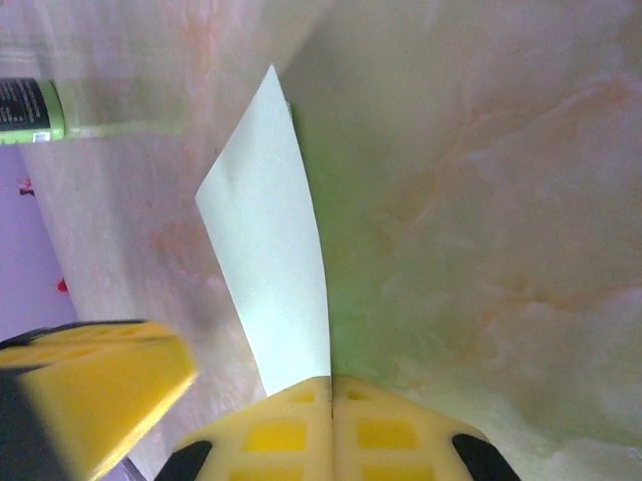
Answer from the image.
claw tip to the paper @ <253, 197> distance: 74 mm
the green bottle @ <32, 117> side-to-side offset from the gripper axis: 231 mm to the left
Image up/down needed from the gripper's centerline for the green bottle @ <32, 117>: up
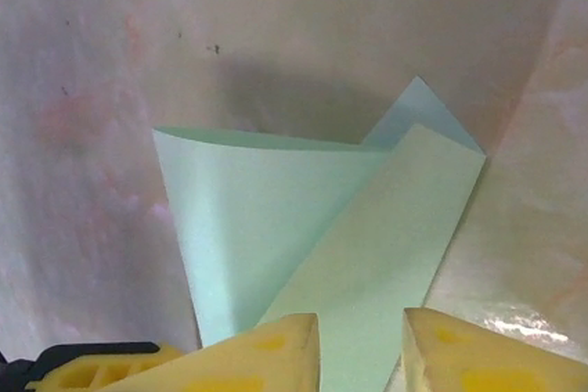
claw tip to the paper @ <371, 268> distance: 17 mm
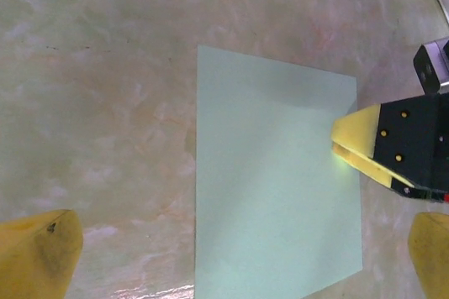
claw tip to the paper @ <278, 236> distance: 184 mm
